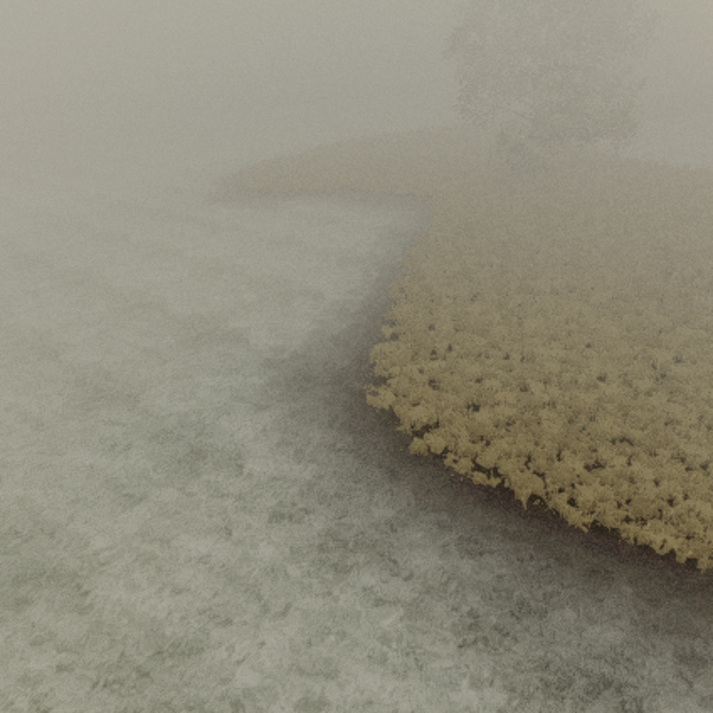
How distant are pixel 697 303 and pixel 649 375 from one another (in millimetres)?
6483

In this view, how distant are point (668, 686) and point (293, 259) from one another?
22886 mm

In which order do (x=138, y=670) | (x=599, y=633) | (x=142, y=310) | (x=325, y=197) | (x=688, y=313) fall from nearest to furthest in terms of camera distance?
(x=138, y=670) < (x=599, y=633) < (x=688, y=313) < (x=142, y=310) < (x=325, y=197)

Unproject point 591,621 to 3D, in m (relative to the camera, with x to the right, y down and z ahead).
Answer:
(4.63, 5.29, 12.03)

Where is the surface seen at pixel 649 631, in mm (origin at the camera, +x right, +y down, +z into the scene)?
(5671, 5356, 11912)

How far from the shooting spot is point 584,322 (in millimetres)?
21846

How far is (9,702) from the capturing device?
399 inches

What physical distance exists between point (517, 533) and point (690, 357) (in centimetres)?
1075

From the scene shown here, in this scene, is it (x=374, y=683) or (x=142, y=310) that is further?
(x=142, y=310)

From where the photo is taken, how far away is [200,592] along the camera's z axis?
480 inches

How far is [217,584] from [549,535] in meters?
7.81

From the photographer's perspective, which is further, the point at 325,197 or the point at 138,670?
the point at 325,197

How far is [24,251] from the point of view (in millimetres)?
30142

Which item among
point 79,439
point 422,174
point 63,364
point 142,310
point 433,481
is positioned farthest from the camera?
point 422,174

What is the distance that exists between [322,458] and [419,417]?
3.23m

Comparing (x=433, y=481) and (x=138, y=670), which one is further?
(x=433, y=481)

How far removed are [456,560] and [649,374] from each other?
1033 cm

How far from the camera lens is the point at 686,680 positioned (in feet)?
36.7

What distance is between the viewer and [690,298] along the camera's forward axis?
23.4 metres
